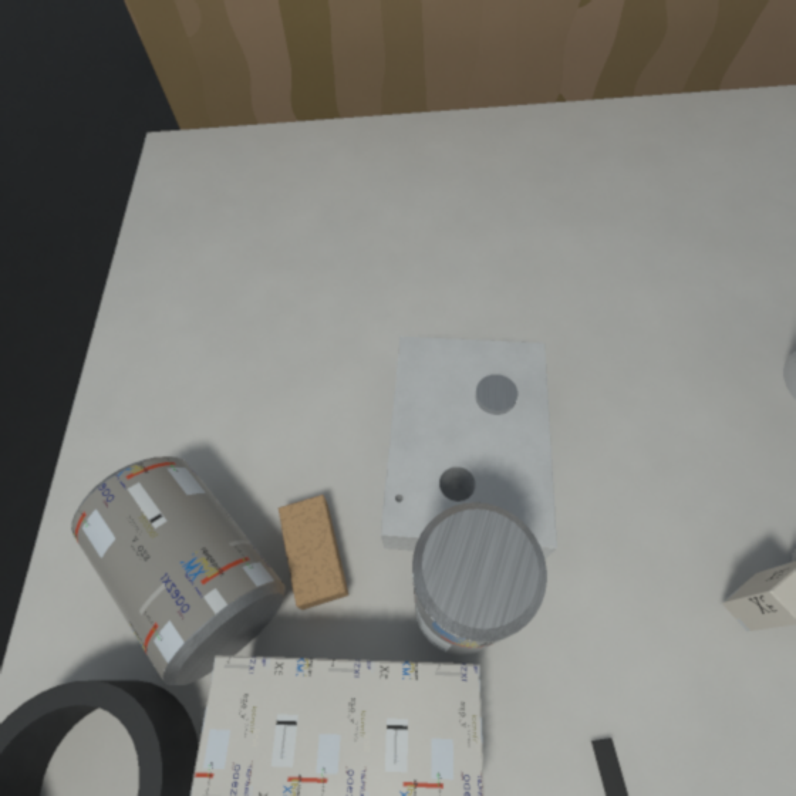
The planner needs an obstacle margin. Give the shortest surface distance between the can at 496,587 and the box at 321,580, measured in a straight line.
approximately 4 cm

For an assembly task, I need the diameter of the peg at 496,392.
approximately 3 cm

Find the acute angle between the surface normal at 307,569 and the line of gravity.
approximately 0 degrees

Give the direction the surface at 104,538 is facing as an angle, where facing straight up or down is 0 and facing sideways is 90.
approximately 27 degrees

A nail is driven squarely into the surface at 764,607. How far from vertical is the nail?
approximately 90 degrees

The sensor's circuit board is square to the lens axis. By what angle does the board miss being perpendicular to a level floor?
approximately 62 degrees

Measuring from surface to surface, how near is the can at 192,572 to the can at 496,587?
approximately 7 cm

